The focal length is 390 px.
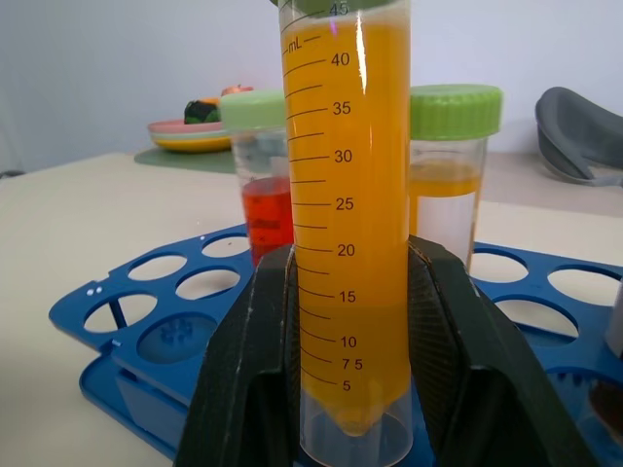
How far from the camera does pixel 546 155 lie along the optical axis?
0.39m

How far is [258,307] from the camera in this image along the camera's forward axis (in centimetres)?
6.9

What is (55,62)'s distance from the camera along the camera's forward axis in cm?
84.0

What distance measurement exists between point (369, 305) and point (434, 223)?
0.06 meters

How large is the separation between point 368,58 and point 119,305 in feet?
0.49

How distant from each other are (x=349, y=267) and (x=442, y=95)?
61 millimetres

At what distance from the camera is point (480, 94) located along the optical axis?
0.11 metres

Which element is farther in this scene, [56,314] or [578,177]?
[578,177]

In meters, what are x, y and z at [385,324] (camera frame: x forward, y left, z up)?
(0.084, -0.017, -0.020)

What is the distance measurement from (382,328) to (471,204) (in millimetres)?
70

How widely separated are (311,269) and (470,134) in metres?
0.07

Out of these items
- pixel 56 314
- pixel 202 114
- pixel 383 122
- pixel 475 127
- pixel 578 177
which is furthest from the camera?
pixel 202 114

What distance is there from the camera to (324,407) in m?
0.09

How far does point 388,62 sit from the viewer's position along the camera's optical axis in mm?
74

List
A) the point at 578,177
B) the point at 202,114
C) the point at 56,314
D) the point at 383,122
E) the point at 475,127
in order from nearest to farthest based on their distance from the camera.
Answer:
the point at 383,122 < the point at 475,127 < the point at 56,314 < the point at 578,177 < the point at 202,114

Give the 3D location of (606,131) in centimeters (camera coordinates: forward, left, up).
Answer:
(40.1, -31.3, 10.9)

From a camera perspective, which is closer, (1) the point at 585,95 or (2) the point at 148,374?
(2) the point at 148,374

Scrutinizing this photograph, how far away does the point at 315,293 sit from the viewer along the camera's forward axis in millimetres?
85

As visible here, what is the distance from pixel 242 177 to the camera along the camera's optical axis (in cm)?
16.8

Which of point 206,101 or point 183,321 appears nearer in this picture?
point 183,321

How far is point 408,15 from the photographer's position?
0.08 metres

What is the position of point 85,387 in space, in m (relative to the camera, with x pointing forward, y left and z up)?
(0.170, 0.100, -0.068)

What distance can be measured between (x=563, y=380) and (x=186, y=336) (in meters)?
0.12
